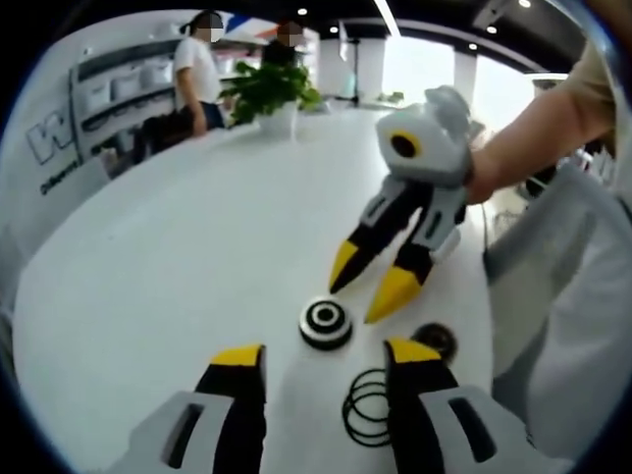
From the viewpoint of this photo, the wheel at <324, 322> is 15.5 centimeters away.
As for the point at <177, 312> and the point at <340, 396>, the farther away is the point at <177, 312>.
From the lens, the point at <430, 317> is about 17.1 centimeters away.
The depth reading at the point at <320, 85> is 358.9 centimeters.
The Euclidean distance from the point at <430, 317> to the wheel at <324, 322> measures 10.2 centimeters.
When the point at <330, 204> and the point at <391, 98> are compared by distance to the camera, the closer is the point at <330, 204>.
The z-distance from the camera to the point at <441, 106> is 12.1 centimeters.
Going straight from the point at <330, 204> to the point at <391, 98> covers 399.4 centimeters.
